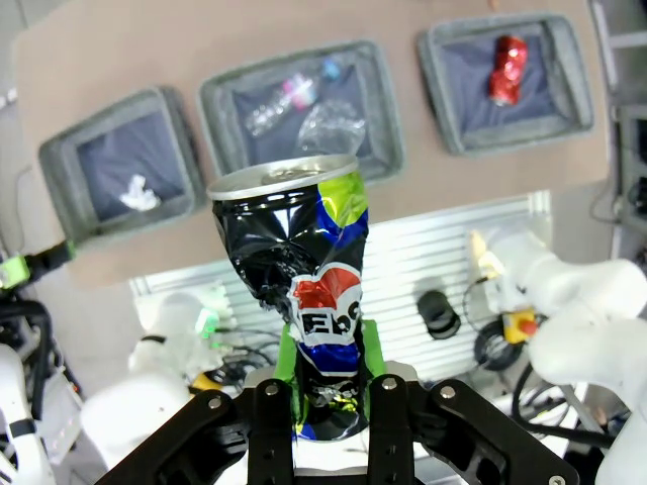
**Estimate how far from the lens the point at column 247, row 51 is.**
I'd estimate 54.9 cm.

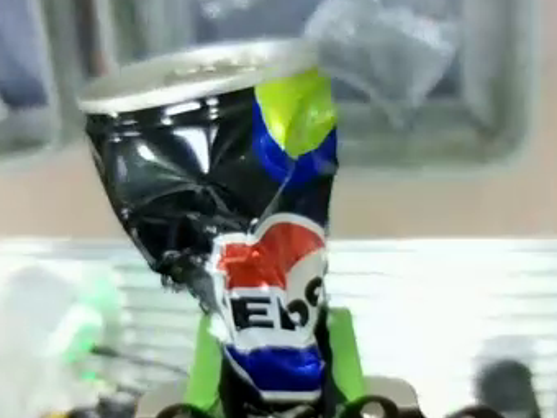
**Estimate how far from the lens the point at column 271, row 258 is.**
I'd estimate 10.9 cm.

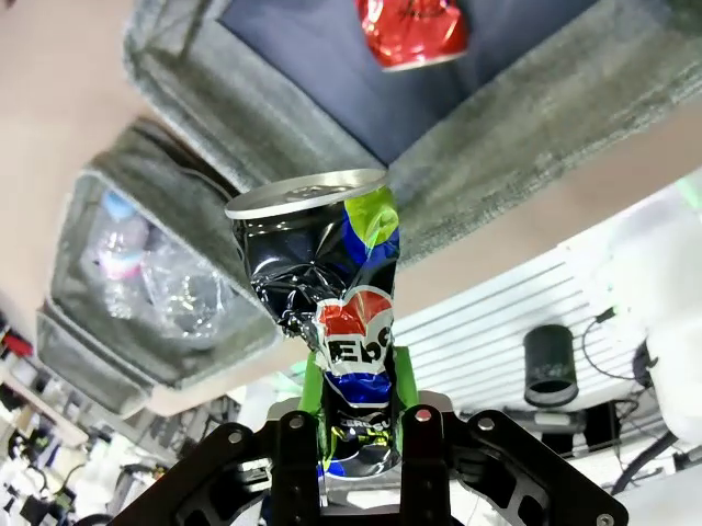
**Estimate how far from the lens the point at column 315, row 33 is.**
I'd estimate 22.2 cm.

